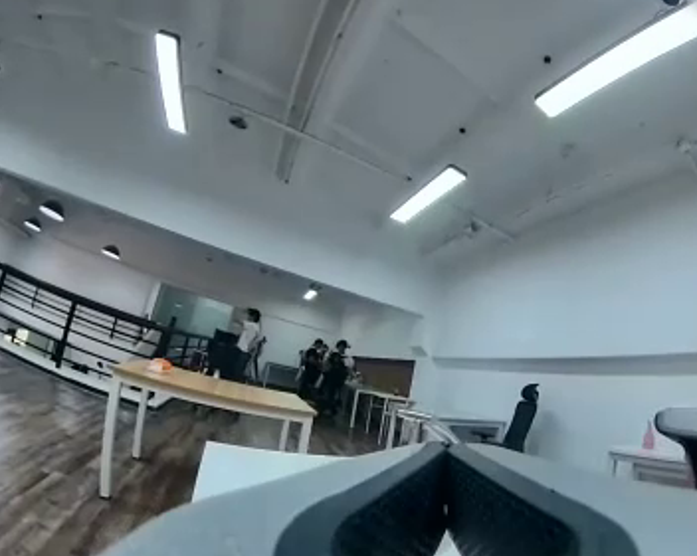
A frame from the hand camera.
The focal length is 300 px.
### Compute the depth of point (250, 56) in camera coordinates. Give it in m. Roughly is fine.
2.7 metres

### Point (654, 412) closer than 3 metres to the lens?
yes

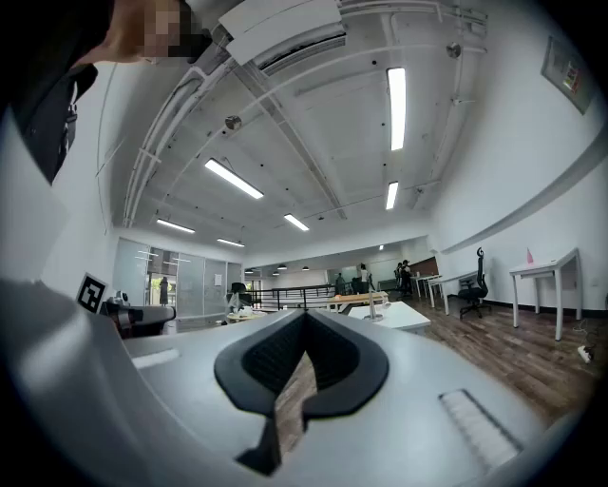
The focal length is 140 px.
### Compute the depth of point (228, 146) in camera coordinates. Give it in m. Roughly is fine.
2.2 metres

### Point (414, 288) closer than 4 metres to the lens?
no

